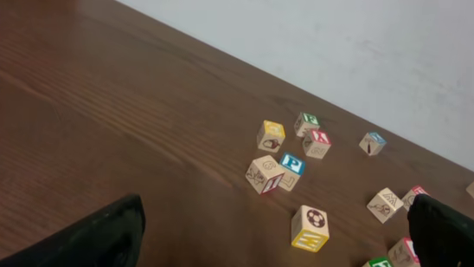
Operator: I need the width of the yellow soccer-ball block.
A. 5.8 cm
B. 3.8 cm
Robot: B
